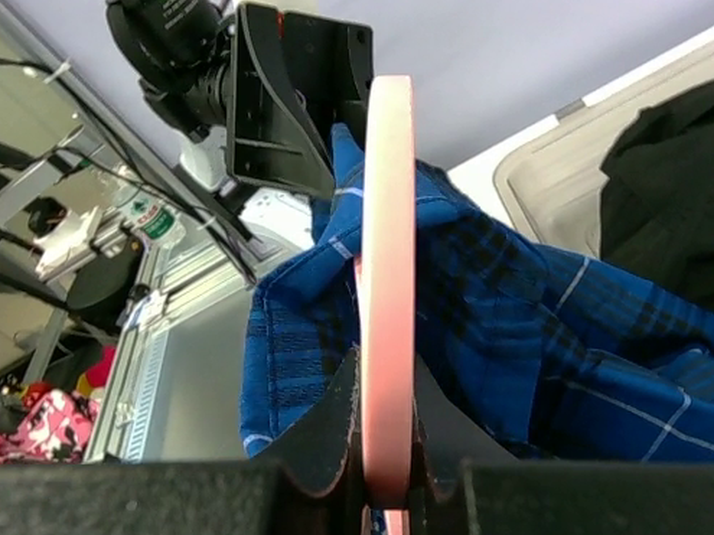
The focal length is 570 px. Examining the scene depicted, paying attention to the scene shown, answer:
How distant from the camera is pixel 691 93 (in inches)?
20.26

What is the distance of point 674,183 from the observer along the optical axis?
416mm

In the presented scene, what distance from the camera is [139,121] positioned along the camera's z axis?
30.10 inches

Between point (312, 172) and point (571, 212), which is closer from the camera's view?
point (312, 172)

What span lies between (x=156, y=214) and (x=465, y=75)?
0.658 m

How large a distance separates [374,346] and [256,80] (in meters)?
0.286

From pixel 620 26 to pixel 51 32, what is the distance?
710 millimetres

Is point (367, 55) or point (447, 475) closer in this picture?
point (447, 475)

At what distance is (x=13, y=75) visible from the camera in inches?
86.95

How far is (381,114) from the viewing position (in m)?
0.094

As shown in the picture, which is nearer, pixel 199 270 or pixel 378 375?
pixel 378 375

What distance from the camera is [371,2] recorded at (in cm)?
69.3

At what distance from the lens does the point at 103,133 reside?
2.480 ft

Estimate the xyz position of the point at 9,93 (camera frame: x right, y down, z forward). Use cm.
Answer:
(-132.5, -66.5, 224.9)

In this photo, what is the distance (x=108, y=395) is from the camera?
912 millimetres

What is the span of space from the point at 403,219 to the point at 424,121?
75.0 cm

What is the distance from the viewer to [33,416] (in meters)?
1.492

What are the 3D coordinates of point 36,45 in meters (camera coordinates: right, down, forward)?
(-0.372, -0.259, 0.686)

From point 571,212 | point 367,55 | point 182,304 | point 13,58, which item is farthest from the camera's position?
point 182,304

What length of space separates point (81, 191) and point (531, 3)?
1190mm

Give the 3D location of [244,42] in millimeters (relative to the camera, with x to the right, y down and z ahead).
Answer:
(-63, -127, 326)

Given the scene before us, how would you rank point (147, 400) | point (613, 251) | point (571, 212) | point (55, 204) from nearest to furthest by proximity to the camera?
point (613, 251) → point (571, 212) → point (147, 400) → point (55, 204)

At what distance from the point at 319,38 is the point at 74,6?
45.6 cm
